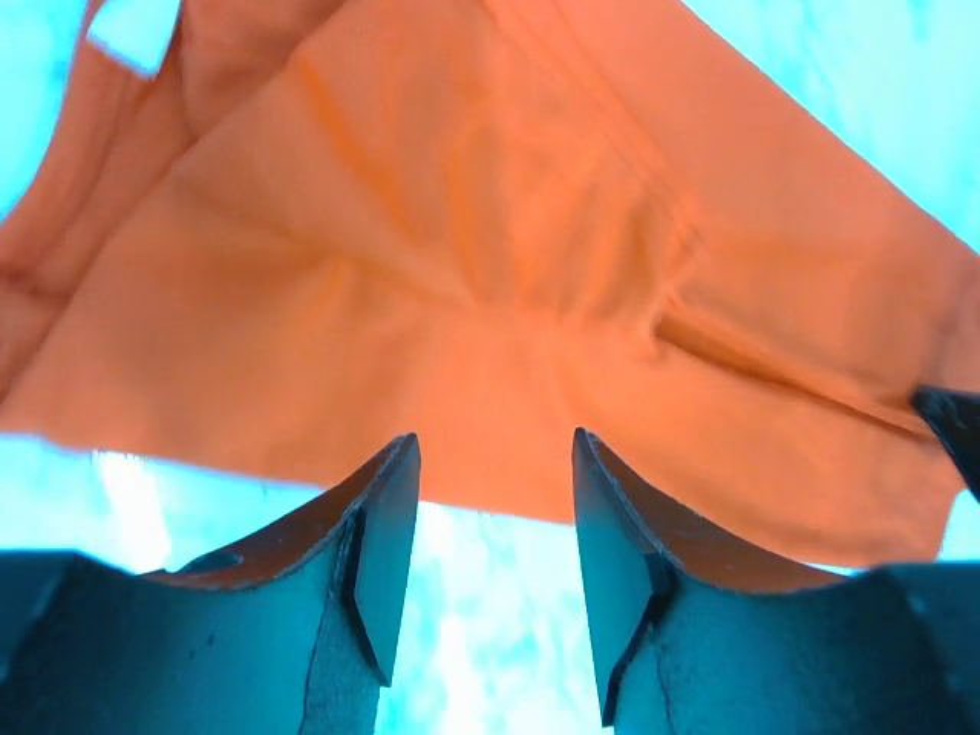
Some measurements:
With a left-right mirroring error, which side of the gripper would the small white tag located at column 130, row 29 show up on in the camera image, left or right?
Right
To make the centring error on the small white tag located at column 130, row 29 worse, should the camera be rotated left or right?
Right
